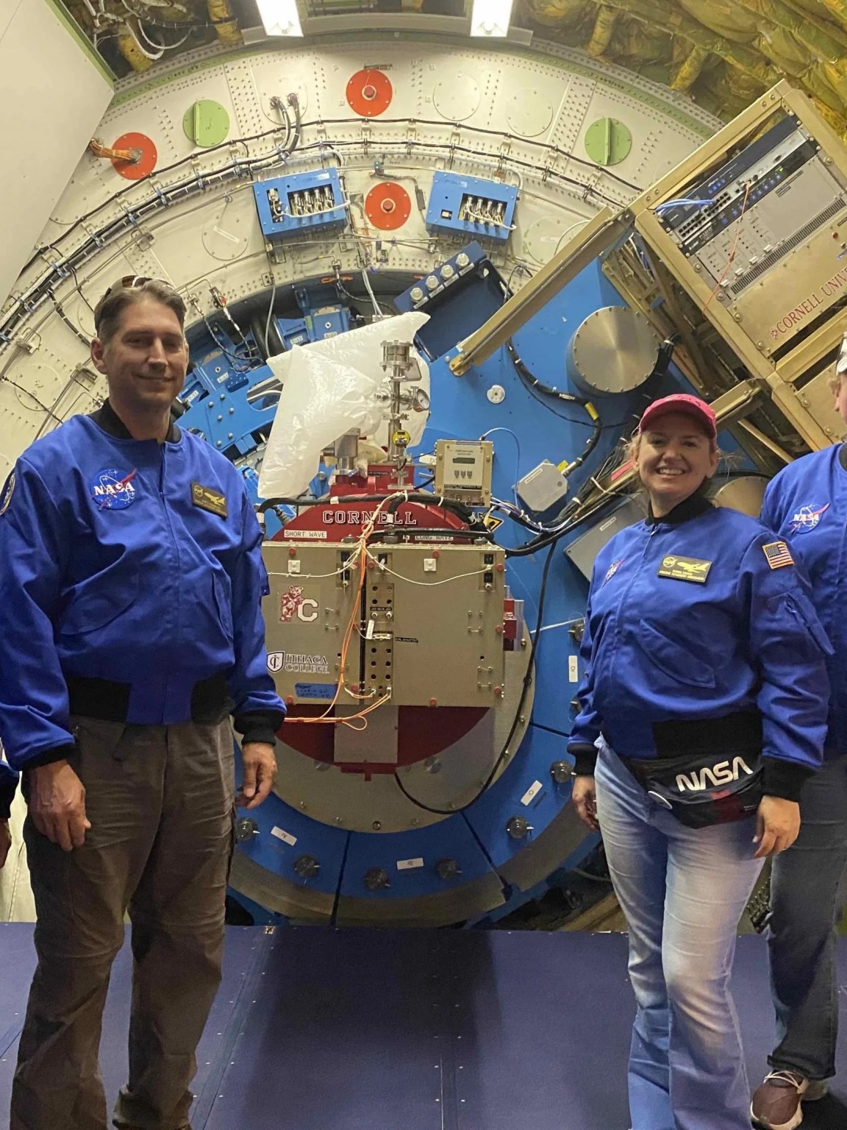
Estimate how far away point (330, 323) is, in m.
4.859
